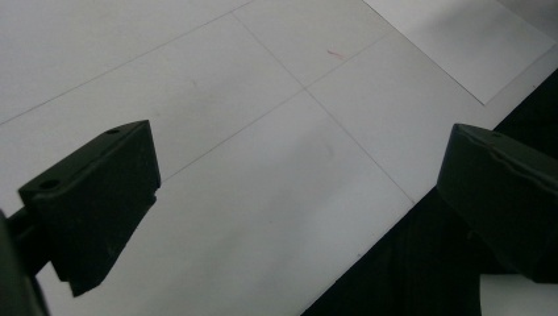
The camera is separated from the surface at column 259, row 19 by 22.9 centimetres.
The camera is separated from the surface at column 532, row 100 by 22.3 centimetres.
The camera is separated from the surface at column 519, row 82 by 22.6 centimetres.
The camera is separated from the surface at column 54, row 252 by 5.6 centimetres.
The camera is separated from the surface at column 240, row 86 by 20.2 centimetres.
